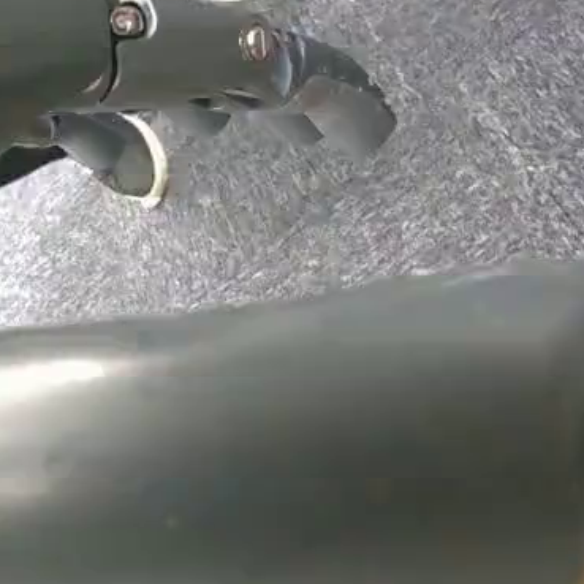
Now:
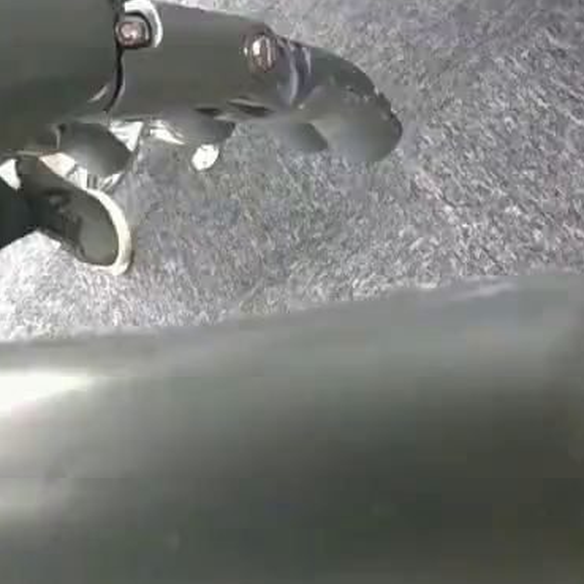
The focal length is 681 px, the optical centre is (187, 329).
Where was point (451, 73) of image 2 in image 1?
[528, 3]
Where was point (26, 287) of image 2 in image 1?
[51, 217]
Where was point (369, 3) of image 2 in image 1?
out of view
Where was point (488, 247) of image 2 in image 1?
[555, 192]
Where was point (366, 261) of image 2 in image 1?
[418, 203]
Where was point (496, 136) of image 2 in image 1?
[573, 73]
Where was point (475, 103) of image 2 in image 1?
[552, 37]
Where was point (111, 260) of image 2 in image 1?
[144, 191]
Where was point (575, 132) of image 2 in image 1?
out of view
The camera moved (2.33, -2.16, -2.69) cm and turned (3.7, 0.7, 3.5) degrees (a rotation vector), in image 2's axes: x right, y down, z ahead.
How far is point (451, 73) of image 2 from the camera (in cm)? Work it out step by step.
Match in image 1: (528, 3)
Lens distortion: small
Corrected for the turn = (528, 3) rotated by (-3.7, -0.7, -3.5) degrees = (490, 38)
Shift in x = 490 - 451 = 39 px
Pixels from centre = 490 - 187 = 303 px
Depth = (focal length * move right - pixels from centre * move ahead) / shift = (681 * 2.33 - 303 * (-2.69)) / 39 = (1586.73 - (-815.07)) / 39 = 2401.8 / 39 = 61.6 cm
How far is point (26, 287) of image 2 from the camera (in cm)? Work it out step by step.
Match in image 1: (51, 217)
Lens distortion: small
Corrected for the turn = (51, 217) rotated by (-3.7, -0.7, -3.5) degrees = (38, 270)
Shift in y = 270 - 287 = -17 px
Pixels from centre = 270 - 329 = -59 px
Depth = (focal length * move down - pixels from centre * move ahead) / shift = (681 * (-2.16) - (-59) * (-2.69)) / (-17) = (-1470.96 - 158.71) / (-17) = -1629.67 / (-17) = 95.9 cm
